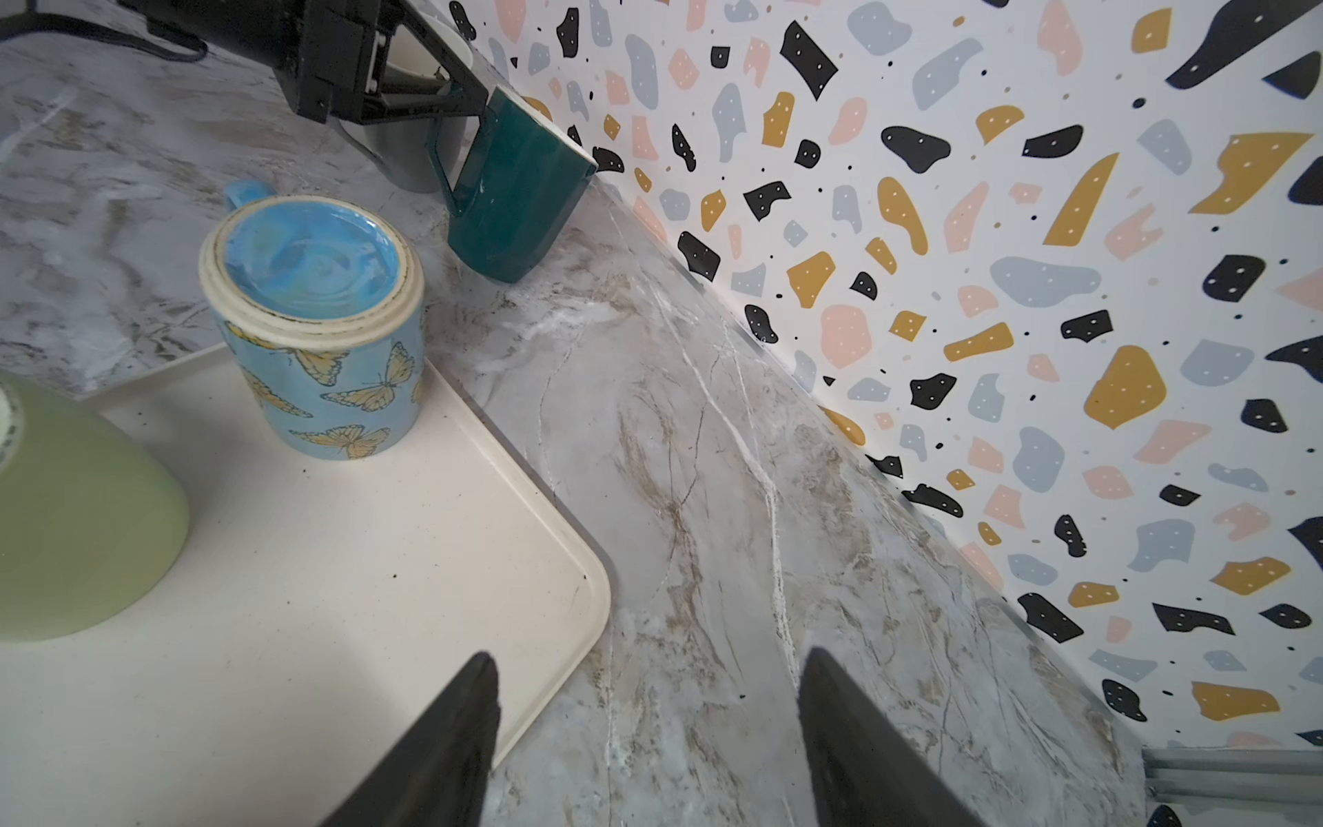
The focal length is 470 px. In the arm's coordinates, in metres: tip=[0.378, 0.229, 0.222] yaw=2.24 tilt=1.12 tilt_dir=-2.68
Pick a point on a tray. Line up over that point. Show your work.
Tray: pixel (222, 708)
Where the gripper would land: (500, 727)
Error right in the picture ≈ -0.124 m
Error up in the picture ≈ 0.006 m
Picture right, in the arm's axes = (cos(yaw), sin(yaw)) = (cos(2.24), sin(2.24)) = (-0.620, 0.784)
Picture up, in the arm's axes = (-sin(yaw), cos(yaw)) = (-0.784, -0.620)
Move = error right × picture right + error up × picture up = -0.124 × (-0.620, 0.784) + 0.006 × (-0.784, -0.620) = (0.072, -0.101) m
Target = tip + move = (0.378, 0.229) + (0.072, -0.101) = (0.450, 0.128) m
Length of the move = √(0.072² + (-0.101)²) = 0.124 m
Lined up to begin with (within 0.02 m)? 0.124 ≥ 0.02, so no
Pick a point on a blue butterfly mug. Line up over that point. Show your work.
Blue butterfly mug: pixel (310, 273)
Where the gripper would land: (500, 727)
Error right in the picture ≈ -0.125 m
Error up in the picture ≈ 0.151 m
Picture right, in the arm's axes = (cos(yaw), sin(yaw)) = (cos(2.24), sin(2.24)) = (-0.620, 0.784)
Picture up, in the arm's axes = (-sin(yaw), cos(yaw)) = (-0.784, -0.620)
Move = error right × picture right + error up × picture up = -0.125 × (-0.620, 0.784) + 0.151 × (-0.784, -0.620) = (-0.041, -0.192) m
Target = tip + move = (0.378, 0.229) + (-0.041, -0.192) = (0.337, 0.037) m
Length of the move = √((-0.041)² + (-0.192)²) = 0.196 m
Lined up to begin with (within 0.02 m)? 0.196 ≥ 0.02, so no
